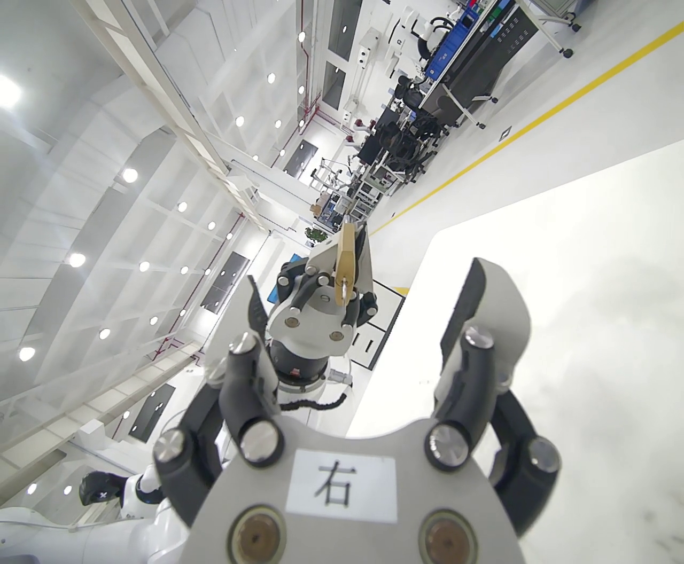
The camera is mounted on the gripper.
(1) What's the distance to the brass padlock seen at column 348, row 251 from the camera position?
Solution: In this image, the depth of the brass padlock seen at column 348, row 251 is roughly 0.15 metres.
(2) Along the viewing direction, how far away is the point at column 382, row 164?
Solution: Along the camera's viewing axis, the point at column 382, row 164 is 4.77 metres out.
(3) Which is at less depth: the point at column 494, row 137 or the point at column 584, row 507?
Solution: Weighing the point at column 494, row 137 against the point at column 584, row 507 for camera distance, the nearer is the point at column 584, row 507.
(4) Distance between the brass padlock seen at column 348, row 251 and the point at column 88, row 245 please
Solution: The straight-line distance between the brass padlock seen at column 348, row 251 and the point at column 88, row 245 is 4.92 metres.
